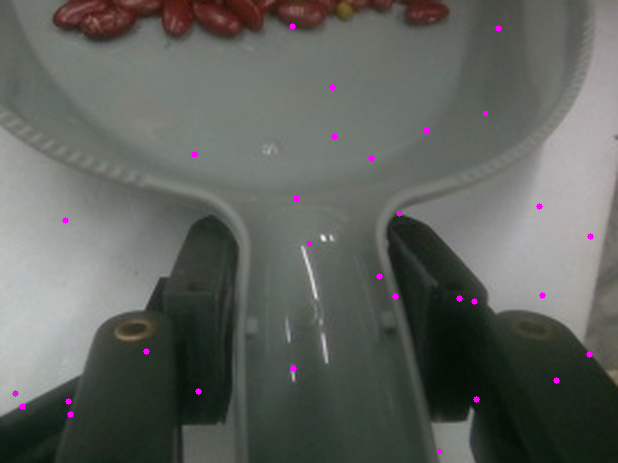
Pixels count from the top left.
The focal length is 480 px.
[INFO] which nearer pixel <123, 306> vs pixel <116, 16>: pixel <123, 306>
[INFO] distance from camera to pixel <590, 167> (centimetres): 14.8
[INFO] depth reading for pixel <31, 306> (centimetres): 10.4
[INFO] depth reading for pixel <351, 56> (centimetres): 15.7
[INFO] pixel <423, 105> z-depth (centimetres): 14.9
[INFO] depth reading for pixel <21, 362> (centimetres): 9.9
